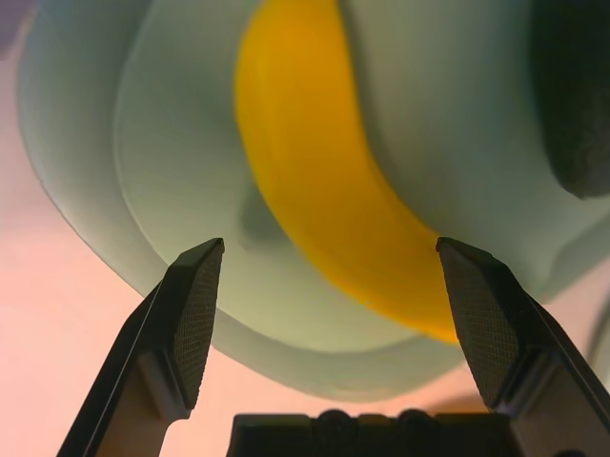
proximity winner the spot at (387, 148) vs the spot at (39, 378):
spot at (387, 148)
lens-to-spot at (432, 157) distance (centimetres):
15
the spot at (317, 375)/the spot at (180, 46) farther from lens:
spot at (317, 375)
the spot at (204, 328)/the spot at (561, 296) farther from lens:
spot at (561, 296)
